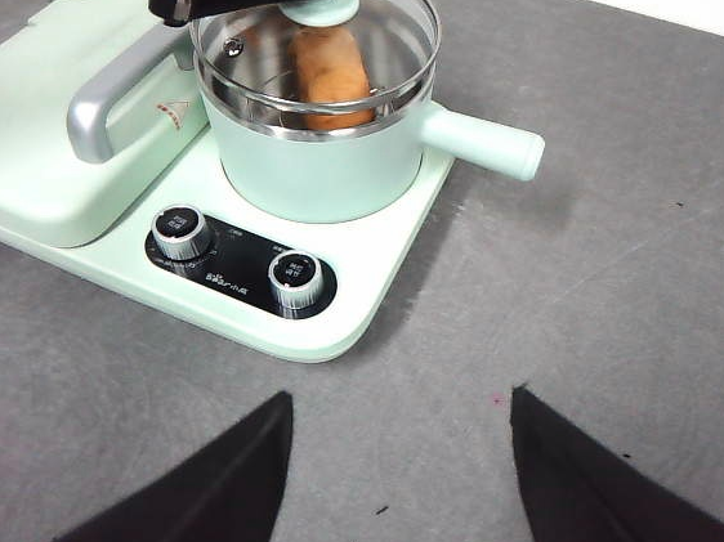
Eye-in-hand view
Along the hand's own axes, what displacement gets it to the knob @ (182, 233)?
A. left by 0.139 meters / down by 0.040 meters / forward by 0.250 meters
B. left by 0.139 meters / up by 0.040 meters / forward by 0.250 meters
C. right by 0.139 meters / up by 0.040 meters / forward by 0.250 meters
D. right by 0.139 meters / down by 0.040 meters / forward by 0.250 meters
A
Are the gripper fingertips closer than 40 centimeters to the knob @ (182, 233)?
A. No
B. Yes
B
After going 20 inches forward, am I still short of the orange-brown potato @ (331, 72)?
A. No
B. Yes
A
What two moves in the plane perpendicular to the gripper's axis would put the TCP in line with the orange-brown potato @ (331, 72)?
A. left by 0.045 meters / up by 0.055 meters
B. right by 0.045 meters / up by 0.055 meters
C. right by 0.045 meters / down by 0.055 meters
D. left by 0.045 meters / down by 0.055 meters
A
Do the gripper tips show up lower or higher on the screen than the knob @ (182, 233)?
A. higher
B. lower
B
